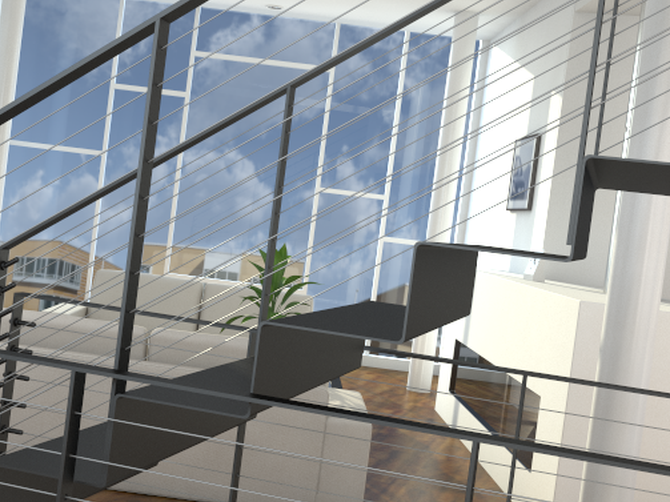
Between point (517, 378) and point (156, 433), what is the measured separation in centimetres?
284

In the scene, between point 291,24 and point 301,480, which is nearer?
point 301,480

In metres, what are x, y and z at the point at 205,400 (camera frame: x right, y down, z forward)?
(-0.23, 0.27, 2.11)

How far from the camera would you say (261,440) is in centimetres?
400

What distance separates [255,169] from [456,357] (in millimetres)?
2608

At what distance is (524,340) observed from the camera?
4862 mm

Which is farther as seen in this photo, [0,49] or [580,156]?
[0,49]

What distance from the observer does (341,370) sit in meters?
2.68

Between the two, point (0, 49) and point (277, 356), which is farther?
point (0, 49)

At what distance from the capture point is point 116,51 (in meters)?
2.09

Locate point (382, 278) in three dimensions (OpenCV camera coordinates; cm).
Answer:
(34, 20, 855)

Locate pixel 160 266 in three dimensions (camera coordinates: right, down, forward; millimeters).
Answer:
(-1260, 115, 8453)

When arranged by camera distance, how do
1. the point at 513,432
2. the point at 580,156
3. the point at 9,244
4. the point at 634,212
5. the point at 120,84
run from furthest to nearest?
the point at 120,84 > the point at 513,432 > the point at 634,212 > the point at 9,244 > the point at 580,156

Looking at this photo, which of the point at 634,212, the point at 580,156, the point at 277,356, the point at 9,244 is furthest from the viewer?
the point at 634,212

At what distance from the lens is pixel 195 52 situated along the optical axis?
330 inches

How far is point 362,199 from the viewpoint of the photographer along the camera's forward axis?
851cm

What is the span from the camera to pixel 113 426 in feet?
6.75

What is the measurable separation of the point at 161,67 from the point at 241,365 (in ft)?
2.68

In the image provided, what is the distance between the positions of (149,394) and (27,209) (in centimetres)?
660

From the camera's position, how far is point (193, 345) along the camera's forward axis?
4048mm

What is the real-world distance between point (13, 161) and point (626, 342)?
594 cm

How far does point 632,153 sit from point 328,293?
5.21 m

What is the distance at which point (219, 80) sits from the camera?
843 cm
